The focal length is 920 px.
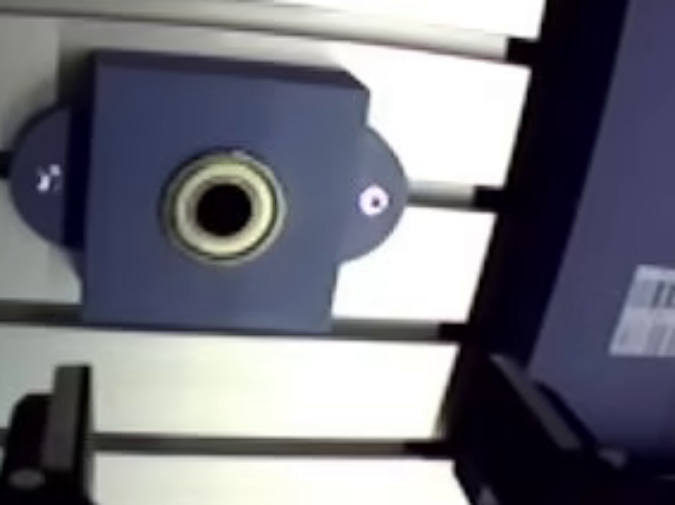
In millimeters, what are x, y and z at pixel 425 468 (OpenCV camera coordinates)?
(35, 81, 344)

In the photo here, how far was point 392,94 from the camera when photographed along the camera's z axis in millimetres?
276

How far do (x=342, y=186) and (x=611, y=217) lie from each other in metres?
0.11

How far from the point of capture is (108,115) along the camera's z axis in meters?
0.23

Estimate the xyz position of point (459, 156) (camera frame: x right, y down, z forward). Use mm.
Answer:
(39, -30, 290)

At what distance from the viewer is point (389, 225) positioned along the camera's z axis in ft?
0.93

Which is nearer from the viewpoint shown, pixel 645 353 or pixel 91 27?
pixel 91 27

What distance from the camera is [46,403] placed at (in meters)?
0.15

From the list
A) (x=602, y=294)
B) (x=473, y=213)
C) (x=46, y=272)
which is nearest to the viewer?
(x=46, y=272)

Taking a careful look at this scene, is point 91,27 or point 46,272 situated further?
point 46,272

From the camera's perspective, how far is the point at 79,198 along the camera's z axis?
25.5 cm

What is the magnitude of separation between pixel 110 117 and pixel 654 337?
21.9 centimetres

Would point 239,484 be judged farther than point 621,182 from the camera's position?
Yes

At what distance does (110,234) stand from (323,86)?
71mm

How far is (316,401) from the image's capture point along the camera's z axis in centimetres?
31.7

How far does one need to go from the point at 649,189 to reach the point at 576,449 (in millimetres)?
185

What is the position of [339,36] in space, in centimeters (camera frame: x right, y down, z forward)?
(0.2, -6.4, 27.0)

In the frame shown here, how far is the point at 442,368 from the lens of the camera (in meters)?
0.32

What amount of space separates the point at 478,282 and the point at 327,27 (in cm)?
10.4

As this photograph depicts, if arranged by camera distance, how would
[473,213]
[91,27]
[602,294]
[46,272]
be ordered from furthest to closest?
[602,294]
[473,213]
[46,272]
[91,27]

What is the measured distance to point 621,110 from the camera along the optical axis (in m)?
0.29

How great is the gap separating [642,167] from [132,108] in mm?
174

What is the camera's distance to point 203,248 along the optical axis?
0.830 ft
